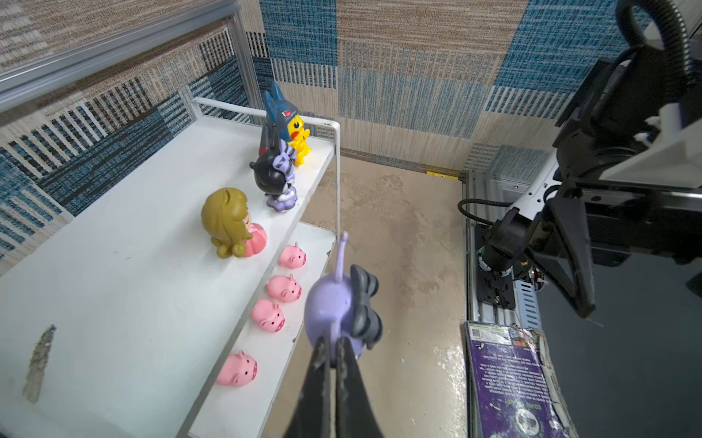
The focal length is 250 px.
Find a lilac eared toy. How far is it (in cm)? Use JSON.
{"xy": [340, 315], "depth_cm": 10.5}
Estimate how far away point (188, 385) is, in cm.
14.7
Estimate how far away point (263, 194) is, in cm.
24.6
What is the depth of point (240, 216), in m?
0.17
